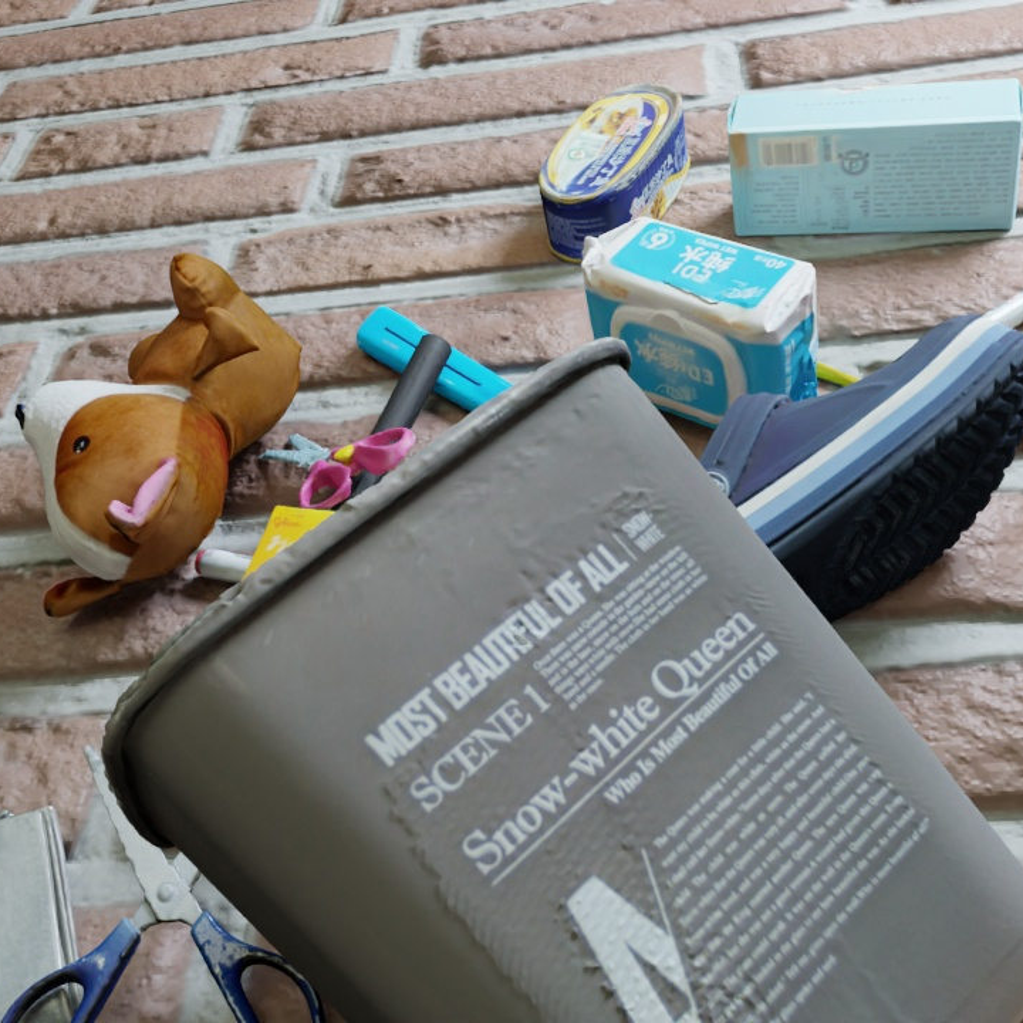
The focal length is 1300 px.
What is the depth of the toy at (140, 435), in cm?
69.3
